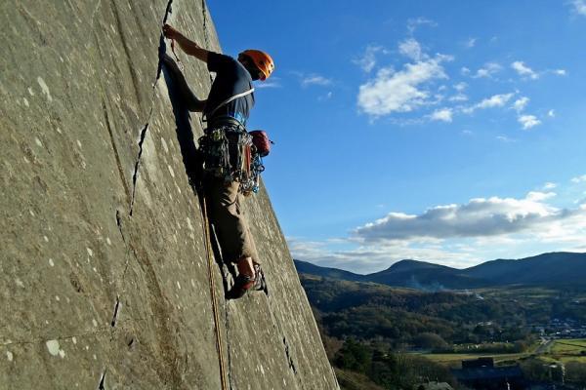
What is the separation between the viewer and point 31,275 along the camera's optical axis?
217 cm

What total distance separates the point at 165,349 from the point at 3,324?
136 cm

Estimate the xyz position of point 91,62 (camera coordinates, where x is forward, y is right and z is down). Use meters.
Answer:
(3.47, -1.37, -0.90)

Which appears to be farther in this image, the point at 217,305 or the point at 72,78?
the point at 217,305

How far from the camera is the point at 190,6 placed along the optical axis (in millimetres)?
7945

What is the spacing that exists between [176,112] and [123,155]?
1.81m

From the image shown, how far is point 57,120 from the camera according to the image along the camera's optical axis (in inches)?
109

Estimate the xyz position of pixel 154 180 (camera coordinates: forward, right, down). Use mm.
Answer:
(3930, -1058, -108)

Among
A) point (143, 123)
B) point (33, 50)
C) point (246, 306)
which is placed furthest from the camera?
point (246, 306)

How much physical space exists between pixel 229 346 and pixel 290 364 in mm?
2361

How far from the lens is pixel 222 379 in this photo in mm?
3814

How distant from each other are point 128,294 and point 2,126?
1158 millimetres

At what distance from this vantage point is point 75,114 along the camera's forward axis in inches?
118

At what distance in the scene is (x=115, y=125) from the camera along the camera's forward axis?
355 centimetres

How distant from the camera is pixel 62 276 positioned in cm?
237

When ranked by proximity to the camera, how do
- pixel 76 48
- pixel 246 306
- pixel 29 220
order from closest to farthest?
pixel 29 220, pixel 76 48, pixel 246 306

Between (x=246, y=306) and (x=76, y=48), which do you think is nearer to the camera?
(x=76, y=48)

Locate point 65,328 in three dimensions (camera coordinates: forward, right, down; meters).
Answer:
(2.29, -1.01, 0.59)

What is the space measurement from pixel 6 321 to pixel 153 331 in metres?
1.24

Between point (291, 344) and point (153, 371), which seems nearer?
point (153, 371)

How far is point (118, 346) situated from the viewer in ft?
8.82

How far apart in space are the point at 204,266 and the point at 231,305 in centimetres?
74

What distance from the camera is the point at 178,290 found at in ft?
12.0
